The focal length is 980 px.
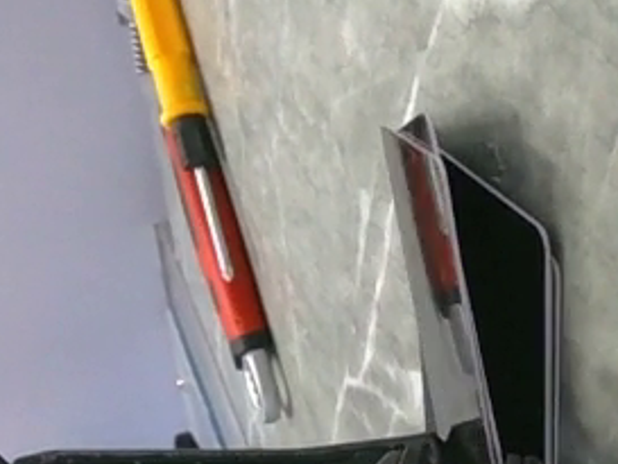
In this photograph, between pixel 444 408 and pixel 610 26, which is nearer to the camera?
pixel 610 26

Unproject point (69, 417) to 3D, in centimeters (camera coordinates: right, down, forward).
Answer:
(-18.0, 14.4, 79.0)

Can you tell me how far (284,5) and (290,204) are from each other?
0.07 m

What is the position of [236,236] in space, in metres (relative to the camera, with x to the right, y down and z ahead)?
(-0.026, 0.003, 0.393)

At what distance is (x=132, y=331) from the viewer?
76.3 cm

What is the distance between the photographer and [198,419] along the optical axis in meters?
0.77

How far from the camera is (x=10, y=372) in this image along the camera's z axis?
746 millimetres

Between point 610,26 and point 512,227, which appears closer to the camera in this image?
point 610,26

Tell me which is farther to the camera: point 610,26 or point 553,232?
point 553,232

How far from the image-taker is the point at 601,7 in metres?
0.12

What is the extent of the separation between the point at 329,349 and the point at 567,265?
0.17 m

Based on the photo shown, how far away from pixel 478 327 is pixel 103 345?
0.63m

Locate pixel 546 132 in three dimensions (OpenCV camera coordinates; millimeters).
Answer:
(33, -14, 136)

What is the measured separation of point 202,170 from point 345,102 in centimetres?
17.6

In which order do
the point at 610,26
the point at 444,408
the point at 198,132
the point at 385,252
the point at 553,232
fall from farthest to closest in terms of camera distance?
the point at 198,132
the point at 385,252
the point at 444,408
the point at 553,232
the point at 610,26

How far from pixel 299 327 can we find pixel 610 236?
0.22 metres

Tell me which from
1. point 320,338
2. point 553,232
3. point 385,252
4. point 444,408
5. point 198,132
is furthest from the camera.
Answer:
point 198,132

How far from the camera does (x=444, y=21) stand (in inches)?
6.43

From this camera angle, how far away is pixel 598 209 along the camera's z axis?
125mm

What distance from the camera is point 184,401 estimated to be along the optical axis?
0.81 metres

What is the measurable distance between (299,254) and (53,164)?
1.261 feet

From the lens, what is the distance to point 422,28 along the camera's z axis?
0.567 feet

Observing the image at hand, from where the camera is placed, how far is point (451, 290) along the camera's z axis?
15.6 centimetres
